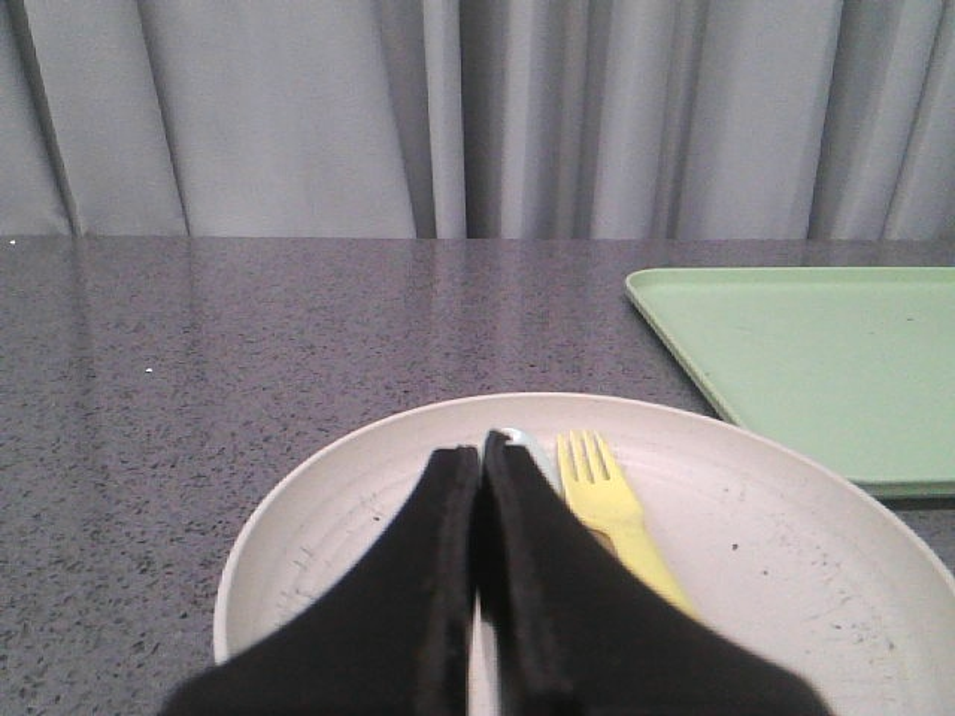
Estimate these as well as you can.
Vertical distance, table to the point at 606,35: 16.6 cm
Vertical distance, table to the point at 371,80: 12.9 cm
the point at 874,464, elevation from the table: 0.0 cm
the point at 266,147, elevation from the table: 7.5 cm
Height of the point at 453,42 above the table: 15.8 cm
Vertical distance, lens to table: 16.4 cm
